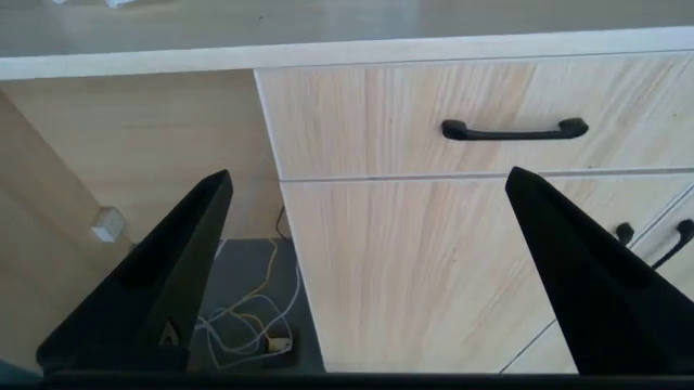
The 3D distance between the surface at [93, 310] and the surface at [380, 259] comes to 46 centimeters.
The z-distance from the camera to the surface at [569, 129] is 32 centimeters.
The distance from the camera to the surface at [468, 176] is 38 centimeters.
